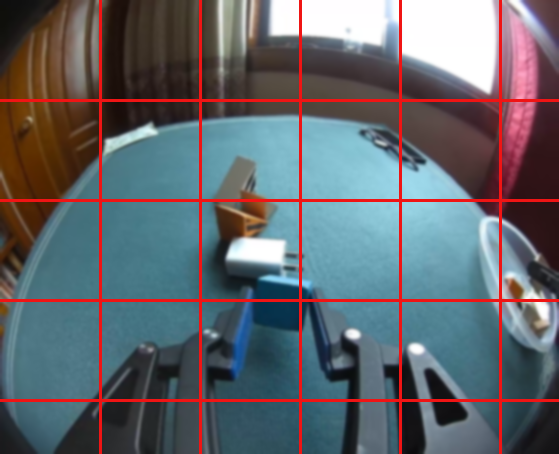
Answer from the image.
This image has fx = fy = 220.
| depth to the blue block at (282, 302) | 0.114m |
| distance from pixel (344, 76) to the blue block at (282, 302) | 0.788m |
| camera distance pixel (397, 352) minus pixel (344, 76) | -0.512m |
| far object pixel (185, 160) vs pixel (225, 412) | pixel (185, 160) |
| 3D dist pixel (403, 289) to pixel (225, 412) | 0.170m |
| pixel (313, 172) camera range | 0.289m |
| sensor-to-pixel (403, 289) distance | 0.163m |
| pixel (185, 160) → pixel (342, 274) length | 0.284m |
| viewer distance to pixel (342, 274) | 0.173m |
